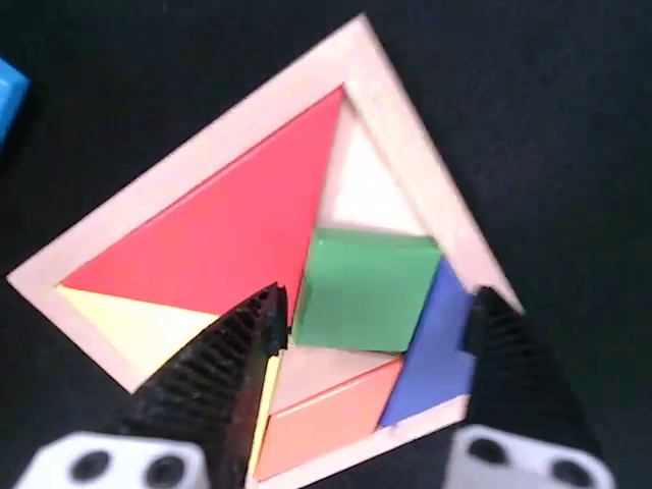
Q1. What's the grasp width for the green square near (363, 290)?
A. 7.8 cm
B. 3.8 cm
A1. B

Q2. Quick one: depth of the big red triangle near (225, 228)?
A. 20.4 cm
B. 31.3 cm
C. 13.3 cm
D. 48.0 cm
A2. C

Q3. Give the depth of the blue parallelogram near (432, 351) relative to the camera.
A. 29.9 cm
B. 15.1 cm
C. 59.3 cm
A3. B

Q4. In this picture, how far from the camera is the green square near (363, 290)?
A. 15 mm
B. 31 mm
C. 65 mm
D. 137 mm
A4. D

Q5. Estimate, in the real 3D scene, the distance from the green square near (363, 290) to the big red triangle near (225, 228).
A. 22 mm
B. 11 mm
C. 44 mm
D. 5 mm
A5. C

